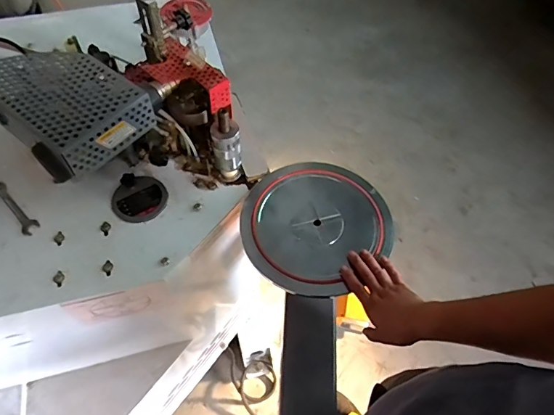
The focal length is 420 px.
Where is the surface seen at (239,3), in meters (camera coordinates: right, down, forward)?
(-0.235, -1.292, 2.641)

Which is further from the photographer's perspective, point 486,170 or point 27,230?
point 486,170

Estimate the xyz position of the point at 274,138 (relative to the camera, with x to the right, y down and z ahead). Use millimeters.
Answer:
(-12, -364, 2210)

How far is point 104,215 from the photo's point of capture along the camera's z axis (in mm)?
807

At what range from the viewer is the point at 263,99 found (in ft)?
7.102

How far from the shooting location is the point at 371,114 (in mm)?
2328

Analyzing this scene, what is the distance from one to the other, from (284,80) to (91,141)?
5.422ft

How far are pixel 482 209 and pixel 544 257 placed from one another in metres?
0.338

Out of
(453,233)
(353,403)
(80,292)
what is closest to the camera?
(80,292)

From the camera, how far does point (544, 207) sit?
7.223 ft

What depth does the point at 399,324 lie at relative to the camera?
64.7 centimetres

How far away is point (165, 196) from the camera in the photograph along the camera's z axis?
0.845 meters

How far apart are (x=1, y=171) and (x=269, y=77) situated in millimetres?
1517

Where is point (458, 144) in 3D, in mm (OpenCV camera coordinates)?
(995, -349, 2299)

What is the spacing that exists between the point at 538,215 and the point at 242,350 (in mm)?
1653

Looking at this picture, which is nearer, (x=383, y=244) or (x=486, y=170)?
(x=383, y=244)

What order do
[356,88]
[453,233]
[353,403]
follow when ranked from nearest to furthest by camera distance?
[353,403]
[453,233]
[356,88]

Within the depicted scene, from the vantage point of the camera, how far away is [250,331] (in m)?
1.471

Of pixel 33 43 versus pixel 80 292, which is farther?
pixel 33 43

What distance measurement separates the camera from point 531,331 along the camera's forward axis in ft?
1.688

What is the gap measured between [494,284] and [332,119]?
3.662ft

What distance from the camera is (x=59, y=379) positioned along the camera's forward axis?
3.286 ft

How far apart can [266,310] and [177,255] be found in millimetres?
776
